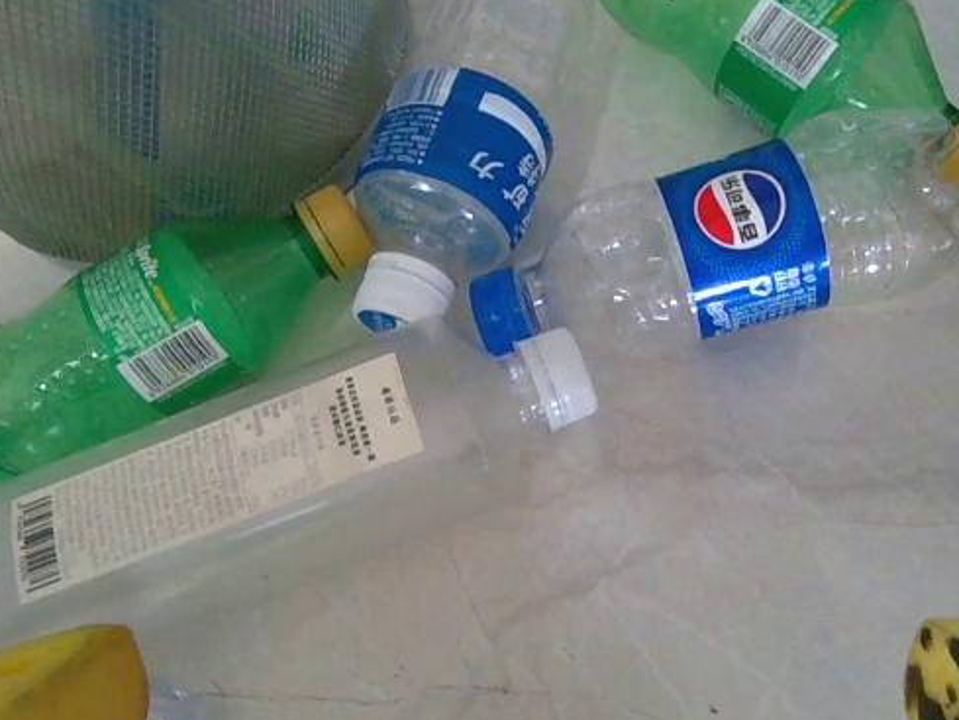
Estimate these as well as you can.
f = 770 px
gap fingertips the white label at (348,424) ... 14.1 centimetres
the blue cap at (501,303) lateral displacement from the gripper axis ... Left: 0.6 centimetres
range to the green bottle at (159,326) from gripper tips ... 20.1 centimetres
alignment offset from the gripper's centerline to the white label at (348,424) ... Left: 4.9 centimetres, down: 3.9 centimetres
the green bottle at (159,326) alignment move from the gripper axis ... Left: 11.6 centimetres, down: 2.4 centimetres
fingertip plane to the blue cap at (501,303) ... 17.4 centimetres
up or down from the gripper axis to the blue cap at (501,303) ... Down
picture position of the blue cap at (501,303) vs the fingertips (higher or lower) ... Higher
